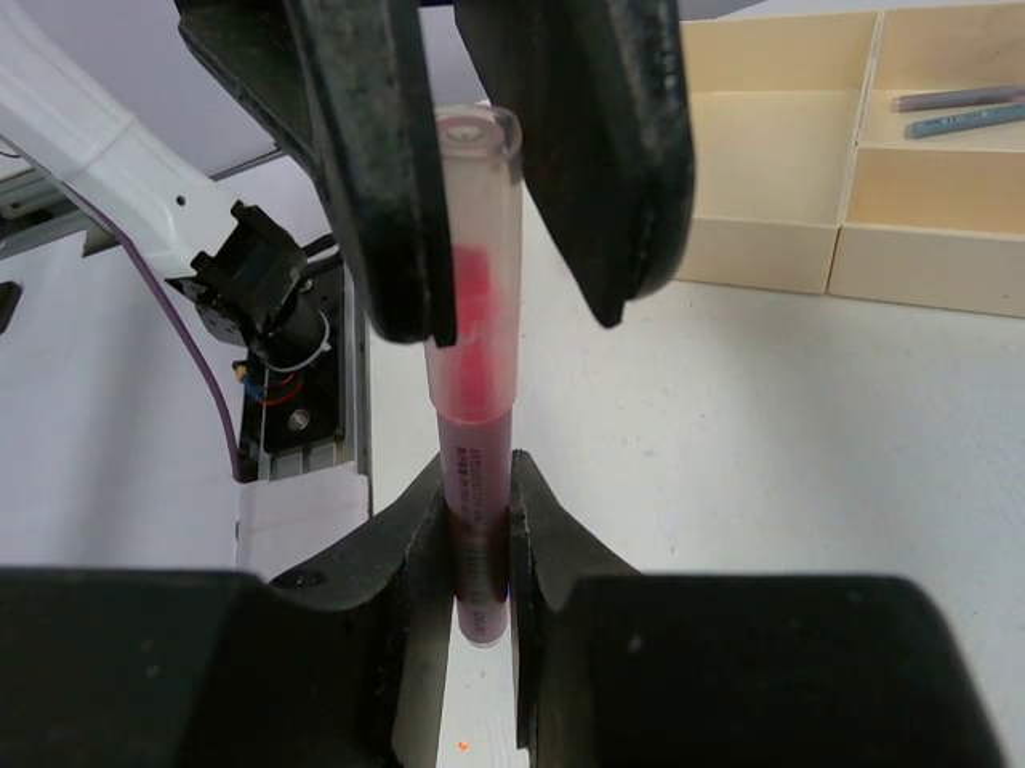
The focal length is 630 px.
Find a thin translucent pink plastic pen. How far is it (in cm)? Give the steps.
Location: (471, 375)
Edges: (428, 374), (517, 377)
Apparent size = sqrt((517 - 428)^2 + (377 - 374)^2) = 89 px
Real size: about 1.2 cm
Depth = focal length * real size / apparent size = 630 * 1.2 / 89 = 8.5 cm
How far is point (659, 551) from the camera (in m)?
0.390
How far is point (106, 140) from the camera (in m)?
0.365
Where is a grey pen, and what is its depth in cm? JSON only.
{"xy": [995, 116], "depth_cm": 46.6}
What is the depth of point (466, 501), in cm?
10.5
